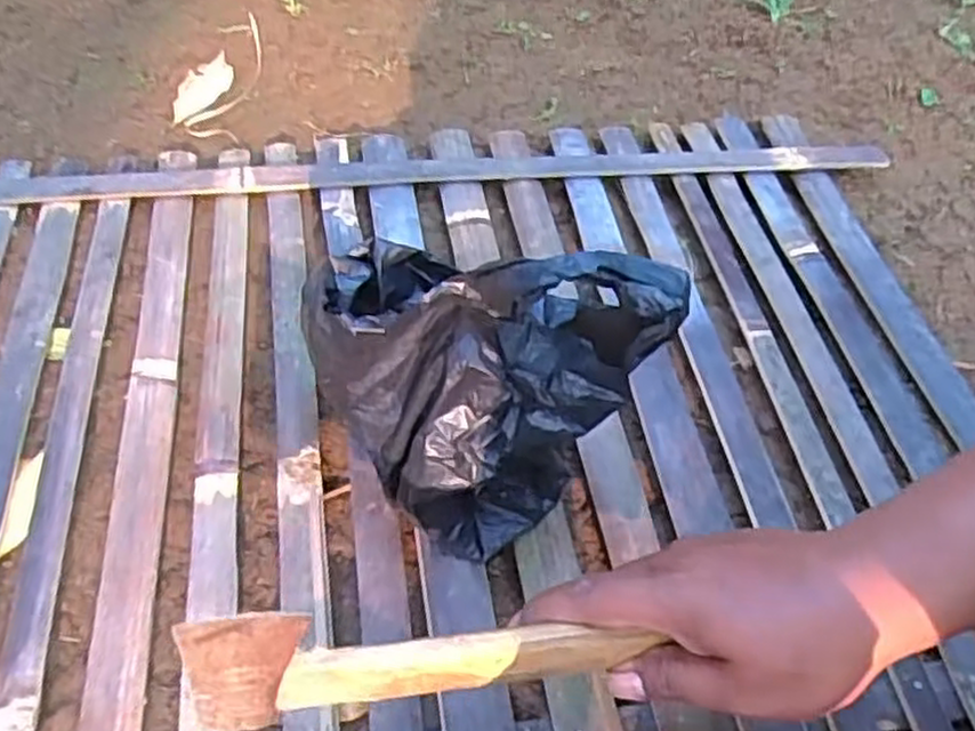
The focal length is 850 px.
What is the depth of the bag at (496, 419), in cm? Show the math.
Endpoints: (302, 313), (688, 313)
Real span: about 20.6 cm
Apparent span = 688 - 302 = 386 px
Depth = focal length * real span / apparent span = 850 * 20.6 / 386 = 45.4 cm
